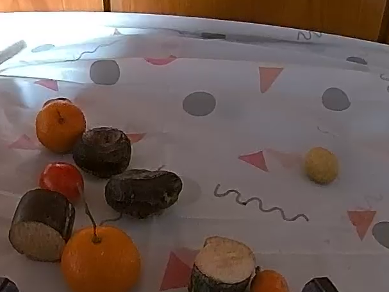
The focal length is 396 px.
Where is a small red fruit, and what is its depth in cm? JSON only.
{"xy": [61, 178], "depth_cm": 25.2}
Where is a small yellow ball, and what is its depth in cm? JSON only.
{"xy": [321, 164], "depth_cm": 28.2}
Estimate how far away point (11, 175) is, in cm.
27.8
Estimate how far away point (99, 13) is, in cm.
48.6
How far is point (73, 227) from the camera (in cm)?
24.4
